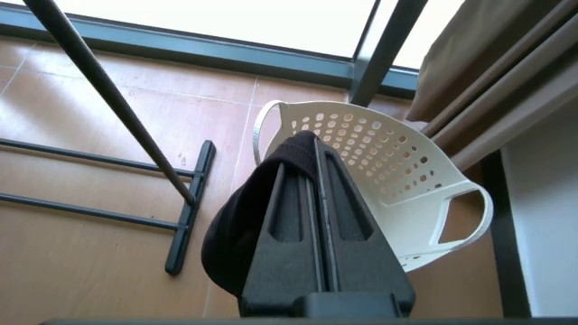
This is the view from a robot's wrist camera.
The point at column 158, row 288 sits 0.837 m from the camera.
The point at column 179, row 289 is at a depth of 0.846 m.
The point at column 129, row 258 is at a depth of 0.867 m.
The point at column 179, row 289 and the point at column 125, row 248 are 0.209 m apart.
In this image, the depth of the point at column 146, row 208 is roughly 0.943 m.
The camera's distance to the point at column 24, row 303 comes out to 0.791 m.
